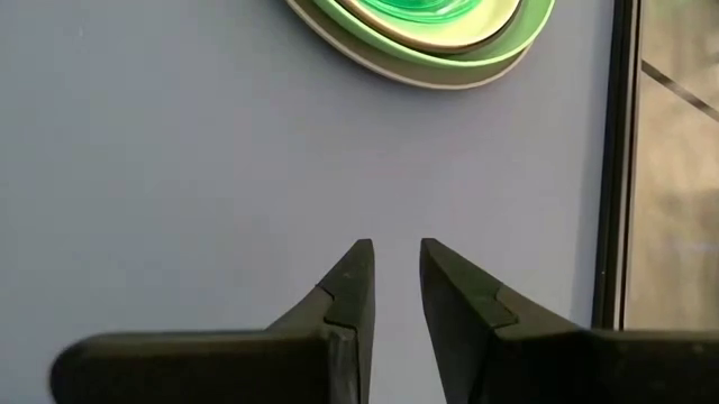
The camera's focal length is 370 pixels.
What's the z-distance of point column 266, row 140 from the camera? Measure in inches.
about 8.5in
How far into the scene is point column 315, row 296, counting from the camera? Measure in inches.
about 2.7in
Compute the depth of point column 289, row 209 in camera coordinates. Measure in inches.
about 8.6in
What's the distance to point column 342, row 157 from the camera position? Measure in inches.
about 9.3in
Where along the depth axis is point column 475, row 262, counting from the camera? Measure in inches.
about 10.7in
Give me the range from the camera to point column 71, row 158. Measure in inches.
about 7.0in
